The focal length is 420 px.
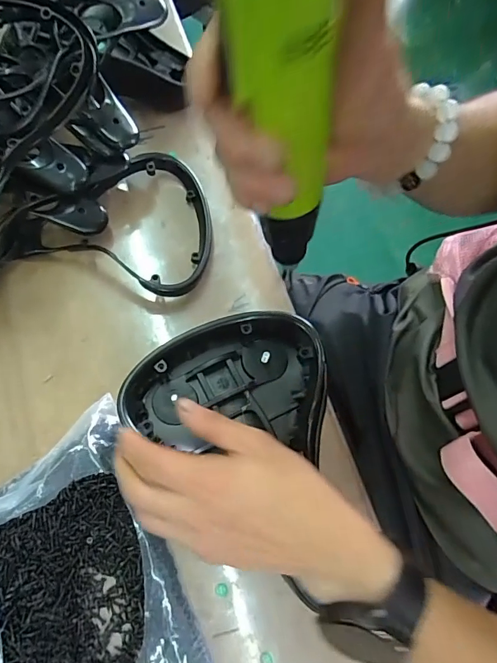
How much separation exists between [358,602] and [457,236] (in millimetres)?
435

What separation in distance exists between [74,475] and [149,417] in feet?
0.260

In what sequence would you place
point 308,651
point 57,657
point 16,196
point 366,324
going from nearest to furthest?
point 57,657
point 308,651
point 16,196
point 366,324

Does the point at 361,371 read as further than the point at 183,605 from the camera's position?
Yes

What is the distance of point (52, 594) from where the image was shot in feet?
1.062

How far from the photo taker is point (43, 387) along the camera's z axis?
40.2 centimetres

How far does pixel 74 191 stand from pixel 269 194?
0.937 ft

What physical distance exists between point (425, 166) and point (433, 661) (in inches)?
11.62

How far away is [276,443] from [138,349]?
0.676 feet

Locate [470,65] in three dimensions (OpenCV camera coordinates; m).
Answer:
(0.811, -1.005, 1.827)

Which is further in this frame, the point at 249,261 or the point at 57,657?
the point at 249,261

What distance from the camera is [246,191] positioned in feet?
0.731

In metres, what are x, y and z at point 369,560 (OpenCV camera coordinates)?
(0.063, 0.128, 0.240)

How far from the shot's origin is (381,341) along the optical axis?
1.766ft

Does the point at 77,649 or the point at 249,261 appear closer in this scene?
the point at 77,649

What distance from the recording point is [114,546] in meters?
0.349

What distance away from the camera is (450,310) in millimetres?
488

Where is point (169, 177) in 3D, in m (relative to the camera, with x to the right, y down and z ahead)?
(-0.101, -0.179, 0.500)

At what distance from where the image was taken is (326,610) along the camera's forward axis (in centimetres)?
24.6

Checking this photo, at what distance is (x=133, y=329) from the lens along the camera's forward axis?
429 mm

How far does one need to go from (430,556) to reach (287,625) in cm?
19.8

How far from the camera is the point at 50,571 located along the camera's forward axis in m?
0.328

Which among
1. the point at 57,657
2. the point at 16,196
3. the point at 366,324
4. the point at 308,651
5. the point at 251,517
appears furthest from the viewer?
the point at 366,324
